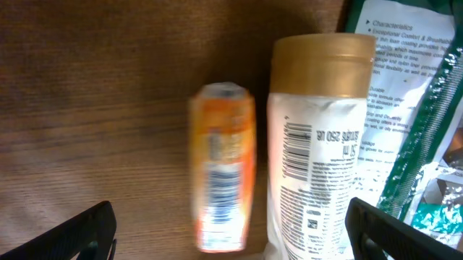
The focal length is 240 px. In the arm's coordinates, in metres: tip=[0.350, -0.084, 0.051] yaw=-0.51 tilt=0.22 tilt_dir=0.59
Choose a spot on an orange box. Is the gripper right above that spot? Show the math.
Orange box: pixel (222, 118)
Going straight down, the gripper lands at: (228, 203)
Offset right in the picture ≈ -0.003 m
Offset up in the picture ≈ 0.038 m
Picture right, in the arm's axes = (cos(yaw), sin(yaw)) = (cos(-0.51), sin(-0.51)) = (0.873, -0.488)
Picture up, in the arm's axes = (-sin(yaw), cos(yaw)) = (0.488, 0.873)
Move = offset right * picture right + offset up * picture up = -0.003 * (0.873, -0.488) + 0.038 * (0.488, 0.873) = (0.016, 0.035) m
Goal = tip + move = (0.350, -0.084) + (0.016, 0.035) = (0.366, -0.049) m
Distance to move = sqrt(0.016^2 + 0.035^2) = 0.038 m
Lined up (within 0.02 m)? 0.038 >= 0.02, so no
